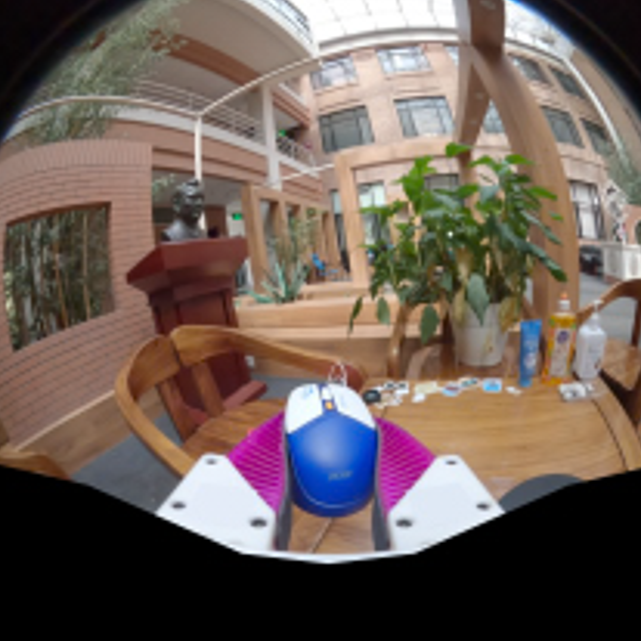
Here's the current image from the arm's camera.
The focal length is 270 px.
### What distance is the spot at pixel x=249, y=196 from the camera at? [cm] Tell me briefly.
Looking through the camera, the spot at pixel x=249, y=196 is about 514.0 cm away.

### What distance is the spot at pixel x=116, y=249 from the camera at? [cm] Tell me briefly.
Looking through the camera, the spot at pixel x=116, y=249 is about 146.9 cm away.

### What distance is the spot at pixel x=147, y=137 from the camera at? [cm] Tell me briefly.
Looking through the camera, the spot at pixel x=147, y=137 is about 300.2 cm away.

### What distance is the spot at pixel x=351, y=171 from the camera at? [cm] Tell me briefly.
Looking through the camera, the spot at pixel x=351, y=171 is about 438.4 cm away.

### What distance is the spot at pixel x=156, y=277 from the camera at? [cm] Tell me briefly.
Looking through the camera, the spot at pixel x=156, y=277 is about 122.1 cm away.

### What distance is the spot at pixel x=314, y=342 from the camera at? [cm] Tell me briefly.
Looking through the camera, the spot at pixel x=314, y=342 is about 191.7 cm away.

